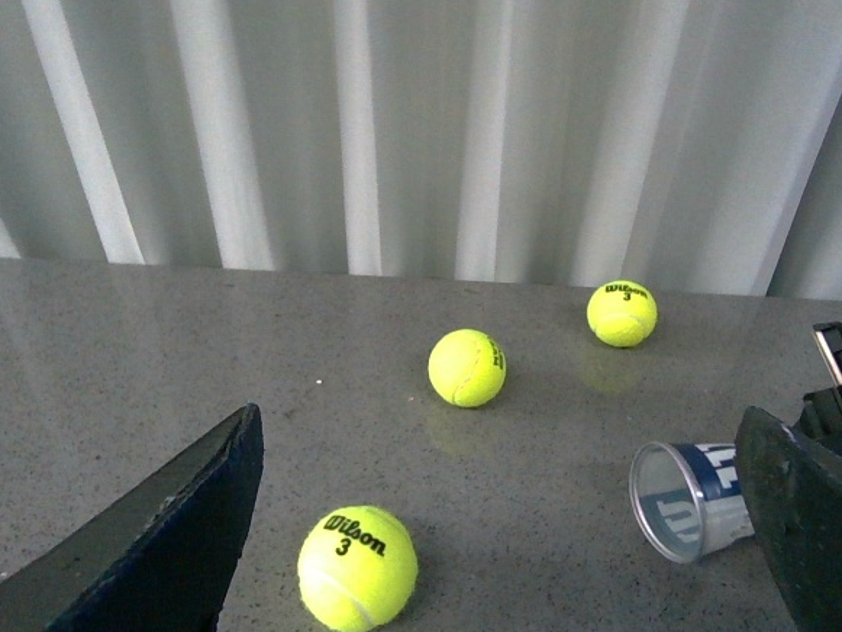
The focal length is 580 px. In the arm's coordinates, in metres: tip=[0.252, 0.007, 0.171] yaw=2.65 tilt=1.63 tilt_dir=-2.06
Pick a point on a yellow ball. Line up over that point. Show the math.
Yellow ball: at (357, 564)
Going straight down, the gripper lands: below the picture
Gap right in the picture ≈ -0.049 m
Gap up in the picture ≈ 0.137 m
Picture right, in the arm's axes = (cos(yaw), sin(yaw)) = (cos(2.65), sin(2.65)) = (-0.882, 0.472)
Picture up, in the arm's axes = (-sin(yaw), cos(yaw)) = (-0.472, -0.882)
Move = gap right · picture right + gap up · picture up = -0.049 · (-0.882, 0.472) + 0.137 · (-0.472, -0.882) = (-0.021, -0.144) m
Target = tip + move = (0.252, 0.007) + (-0.021, -0.144) = (0.231, -0.137) m
Length of the move = √((-0.021)² + (-0.144)²) = 0.146 m
Already lined up (within 0.02 m)? 0.146 ≥ 0.02, so no
